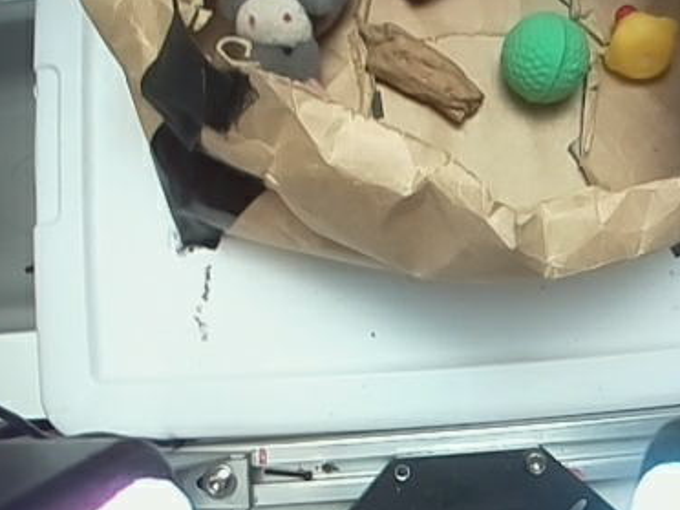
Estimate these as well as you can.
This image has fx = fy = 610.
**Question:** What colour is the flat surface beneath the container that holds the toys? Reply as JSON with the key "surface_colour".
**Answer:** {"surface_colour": "white"}

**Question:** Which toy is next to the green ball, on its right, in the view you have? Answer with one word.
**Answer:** Duck

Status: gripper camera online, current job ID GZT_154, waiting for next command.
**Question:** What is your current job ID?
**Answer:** GZT_154

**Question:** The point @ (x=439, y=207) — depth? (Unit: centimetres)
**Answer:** The distance between the lens and the point @ (x=439, y=207) is 20.2cm.

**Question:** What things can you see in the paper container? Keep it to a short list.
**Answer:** Grey and white plush toy, brown stick-like object, green ball, yellow rubber duck

